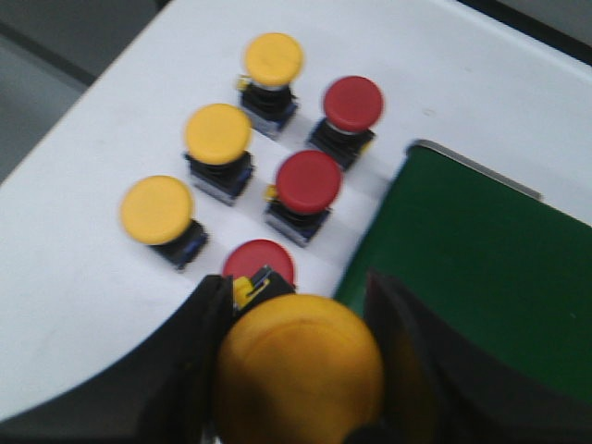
In terms of distance from the camera, does pixel (x=70, y=113) exceed the yellow button at pixel (x=298, y=365)? Yes or no?
Answer:
Yes
Camera distance of pixel (x=402, y=272)?
Answer:
Pixel (x=402, y=272) has a depth from the camera of 24.4 centimetres.
does the camera sit more than 67 centimetres from the white table at pixel (x=75, y=268)
Yes or no?
Answer:
No
